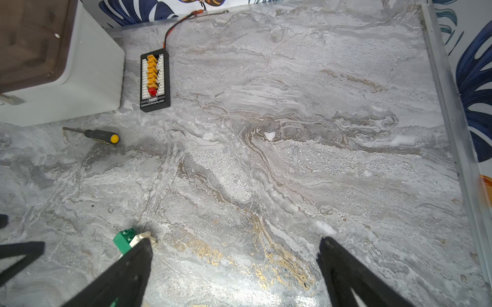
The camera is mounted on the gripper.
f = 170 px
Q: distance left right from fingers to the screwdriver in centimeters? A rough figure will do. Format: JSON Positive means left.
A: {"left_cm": 30}
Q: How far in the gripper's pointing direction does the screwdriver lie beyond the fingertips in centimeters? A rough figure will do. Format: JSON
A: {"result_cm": 29}
